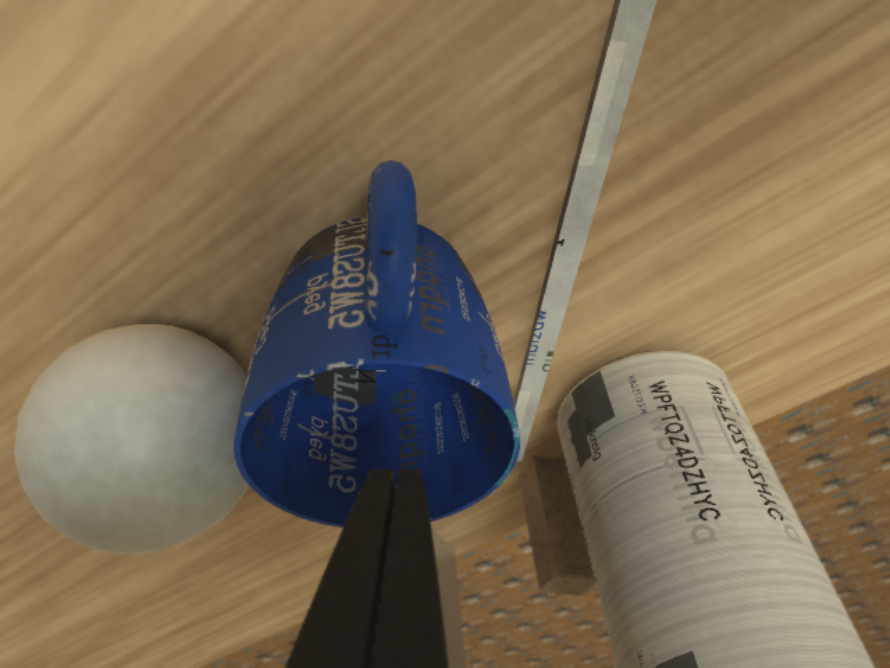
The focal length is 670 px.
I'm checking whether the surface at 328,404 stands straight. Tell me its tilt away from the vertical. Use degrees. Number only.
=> 8
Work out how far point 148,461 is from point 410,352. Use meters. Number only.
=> 0.077
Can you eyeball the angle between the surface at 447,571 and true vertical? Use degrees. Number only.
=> 0
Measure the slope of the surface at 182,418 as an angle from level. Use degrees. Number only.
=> 64
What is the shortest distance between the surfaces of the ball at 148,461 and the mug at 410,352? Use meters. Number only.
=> 0.006
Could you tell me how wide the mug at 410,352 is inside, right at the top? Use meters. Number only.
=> 0.067
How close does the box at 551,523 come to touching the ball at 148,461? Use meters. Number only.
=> 0.113
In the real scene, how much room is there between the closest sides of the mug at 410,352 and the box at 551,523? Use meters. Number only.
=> 0.074
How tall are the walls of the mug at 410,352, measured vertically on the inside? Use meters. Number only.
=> 0.056
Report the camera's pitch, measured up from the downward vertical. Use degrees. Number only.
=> 44
